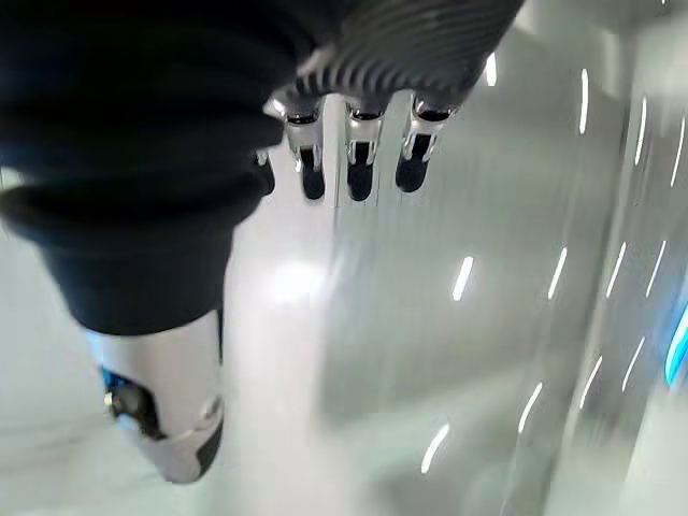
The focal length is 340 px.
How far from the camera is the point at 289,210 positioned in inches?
12.98

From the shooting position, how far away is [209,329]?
7.4cm

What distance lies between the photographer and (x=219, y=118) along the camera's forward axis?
55 millimetres

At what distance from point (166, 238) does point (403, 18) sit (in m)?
0.067

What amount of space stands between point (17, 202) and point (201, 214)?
26mm

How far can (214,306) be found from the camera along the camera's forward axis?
0.245ft

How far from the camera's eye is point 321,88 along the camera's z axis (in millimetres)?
101

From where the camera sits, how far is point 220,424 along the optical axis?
8.4 cm

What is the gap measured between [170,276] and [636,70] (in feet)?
2.013

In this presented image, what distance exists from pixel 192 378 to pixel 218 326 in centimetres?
1.2

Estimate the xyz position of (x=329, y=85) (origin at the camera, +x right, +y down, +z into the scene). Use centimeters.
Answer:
(0.1, -5.5, 10.0)

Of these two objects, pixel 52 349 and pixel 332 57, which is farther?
pixel 52 349

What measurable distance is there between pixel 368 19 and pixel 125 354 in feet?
0.285

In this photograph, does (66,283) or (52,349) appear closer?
(66,283)

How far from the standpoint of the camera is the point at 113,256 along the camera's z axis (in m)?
0.056

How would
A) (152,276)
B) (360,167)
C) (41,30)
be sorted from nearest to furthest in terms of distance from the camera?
1. (41,30)
2. (152,276)
3. (360,167)

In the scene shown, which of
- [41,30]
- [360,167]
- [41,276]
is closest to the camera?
[41,30]

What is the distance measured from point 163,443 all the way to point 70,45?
74mm

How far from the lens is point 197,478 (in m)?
0.087

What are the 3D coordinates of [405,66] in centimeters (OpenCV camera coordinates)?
(2.1, -5.5, 9.0)

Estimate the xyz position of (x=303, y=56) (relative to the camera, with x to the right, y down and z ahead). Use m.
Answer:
(-0.005, -0.046, 0.072)

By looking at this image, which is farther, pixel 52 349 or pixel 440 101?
pixel 52 349

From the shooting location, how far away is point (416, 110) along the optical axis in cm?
13.1
